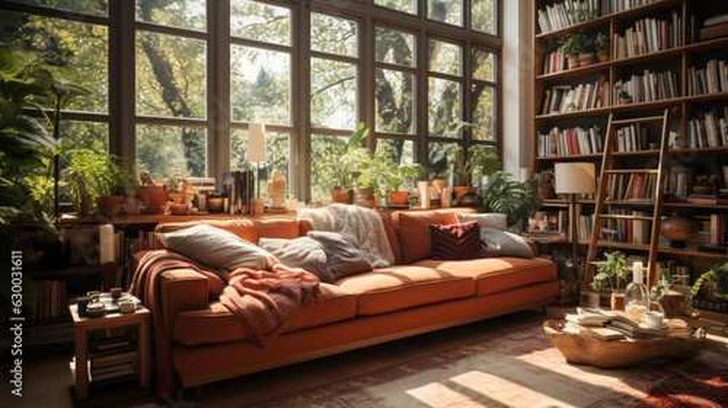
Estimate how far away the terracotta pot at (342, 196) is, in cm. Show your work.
Opposite edges: (331, 195), (354, 195)
Actual span ≈ 19.9 cm
Span in pixels = 354 - 331 = 23 px
Focal length ≈ 500 px
Depth = focal length · actual span / span in pixels = 500 · 19.9 / 23 = 432.6 cm
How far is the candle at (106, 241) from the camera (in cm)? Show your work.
Opposite edges: (107, 223), (107, 263)
Actual span ≈ 24.6 cm
Span in pixels = 263 - 223 = 40 px
Depth = focal length · actual span / span in pixels = 500 · 24.6 / 40 = 307.5 cm
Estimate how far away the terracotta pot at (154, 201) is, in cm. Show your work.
Opposite edges: (137, 196), (168, 196)
Actual span ≈ 21.6 cm
Span in pixels = 168 - 137 = 31 px
Depth = focal length · actual span / span in pixels = 500 · 21.6 / 31 = 348.4 cm
